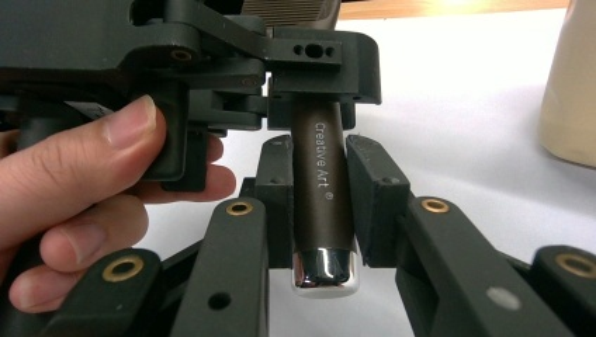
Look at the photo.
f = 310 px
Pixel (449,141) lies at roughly 8 inches from the camera.
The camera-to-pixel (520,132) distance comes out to 7 inches.
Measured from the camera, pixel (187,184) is 6 inches away.
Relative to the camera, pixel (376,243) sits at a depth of 3 inches.
